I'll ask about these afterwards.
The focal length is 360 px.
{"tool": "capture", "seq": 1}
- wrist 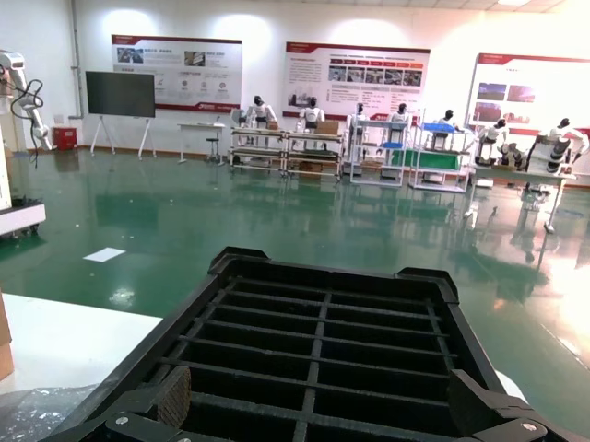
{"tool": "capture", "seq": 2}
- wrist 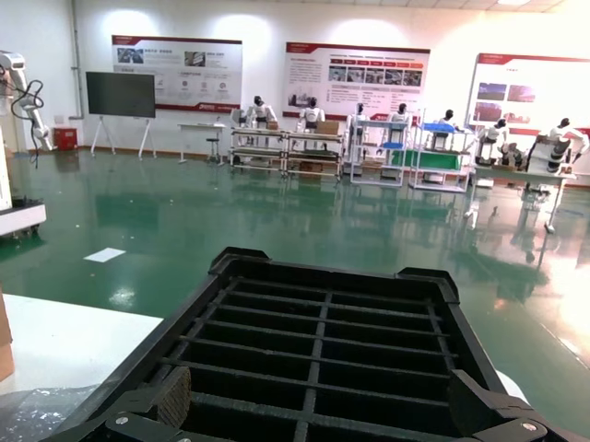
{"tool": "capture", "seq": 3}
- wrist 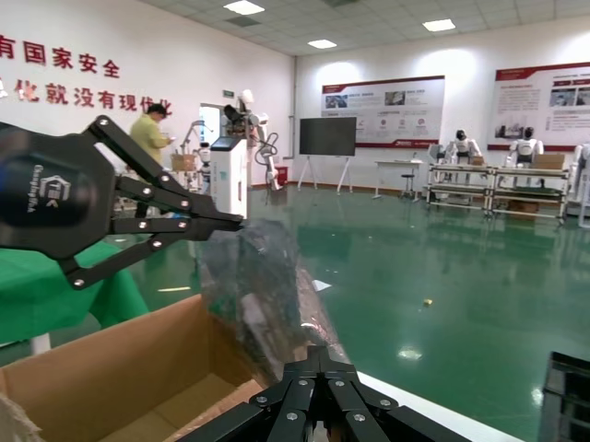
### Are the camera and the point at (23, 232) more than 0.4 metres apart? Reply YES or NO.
NO

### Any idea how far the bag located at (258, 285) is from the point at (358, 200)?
around 6.29 metres

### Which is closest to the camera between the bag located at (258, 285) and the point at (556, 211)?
the bag located at (258, 285)

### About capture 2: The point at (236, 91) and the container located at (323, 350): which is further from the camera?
the point at (236, 91)

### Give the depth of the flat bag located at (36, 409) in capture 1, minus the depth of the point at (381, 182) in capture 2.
-5.27 metres

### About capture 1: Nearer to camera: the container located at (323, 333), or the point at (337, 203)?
the container located at (323, 333)

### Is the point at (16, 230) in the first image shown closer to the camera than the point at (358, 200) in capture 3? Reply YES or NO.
YES

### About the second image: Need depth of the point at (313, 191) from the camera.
around 5.05 metres

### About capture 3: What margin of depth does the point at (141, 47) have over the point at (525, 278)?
around 2.31 metres

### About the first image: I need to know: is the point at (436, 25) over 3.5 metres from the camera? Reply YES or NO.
YES

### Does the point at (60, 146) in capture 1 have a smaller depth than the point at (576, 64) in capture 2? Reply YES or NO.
NO

